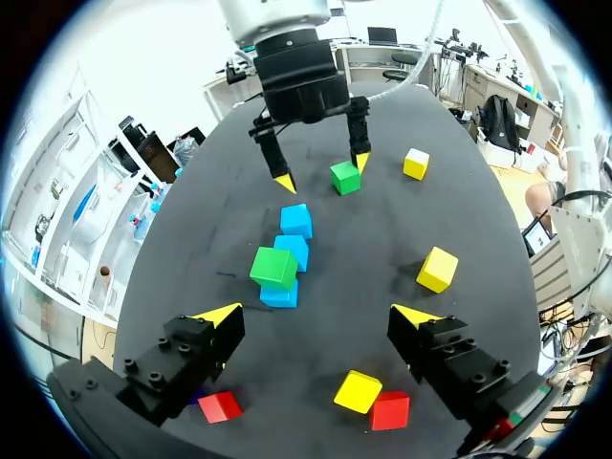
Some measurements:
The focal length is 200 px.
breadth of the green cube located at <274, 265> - 1.5 in
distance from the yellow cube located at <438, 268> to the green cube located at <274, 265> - 5.9 in
